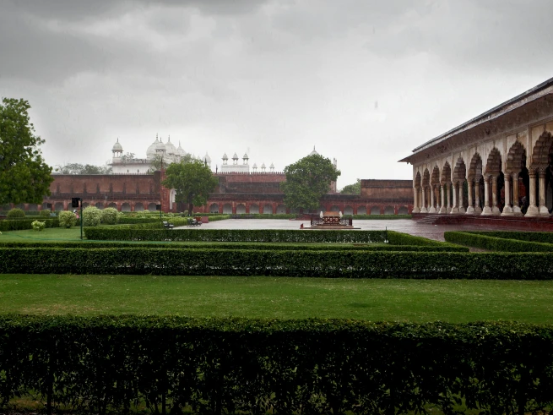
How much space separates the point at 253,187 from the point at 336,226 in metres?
38.4

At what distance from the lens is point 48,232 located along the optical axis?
24.3m

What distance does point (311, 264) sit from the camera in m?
10.4

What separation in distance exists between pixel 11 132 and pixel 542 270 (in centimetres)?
2831

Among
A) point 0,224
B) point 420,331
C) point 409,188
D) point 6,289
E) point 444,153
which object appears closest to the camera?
point 420,331

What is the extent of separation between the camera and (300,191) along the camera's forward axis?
52370mm

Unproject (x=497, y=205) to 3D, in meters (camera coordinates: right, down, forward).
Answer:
(11.80, -0.09, 27.45)

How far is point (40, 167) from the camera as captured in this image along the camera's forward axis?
30.3 m

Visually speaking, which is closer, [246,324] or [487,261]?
[246,324]

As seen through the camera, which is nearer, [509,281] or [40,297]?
[40,297]

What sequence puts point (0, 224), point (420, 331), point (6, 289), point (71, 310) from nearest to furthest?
point (420, 331), point (71, 310), point (6, 289), point (0, 224)

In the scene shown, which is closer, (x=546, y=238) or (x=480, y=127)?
(x=546, y=238)

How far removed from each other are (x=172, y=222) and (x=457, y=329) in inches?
1043

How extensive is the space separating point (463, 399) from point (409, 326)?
95 cm

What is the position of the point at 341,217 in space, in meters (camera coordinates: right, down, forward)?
(4.41, 0.69, 34.55)

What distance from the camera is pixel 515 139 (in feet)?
71.9

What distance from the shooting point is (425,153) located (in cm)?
3595

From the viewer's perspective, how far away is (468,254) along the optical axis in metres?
10.1

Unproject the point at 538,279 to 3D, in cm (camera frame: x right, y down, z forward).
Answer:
(509, 140, 1004)

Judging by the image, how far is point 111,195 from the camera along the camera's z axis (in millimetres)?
56655

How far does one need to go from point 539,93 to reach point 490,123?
14.2 ft

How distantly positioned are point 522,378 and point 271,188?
62.3 m

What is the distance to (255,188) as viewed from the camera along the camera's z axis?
6582 centimetres
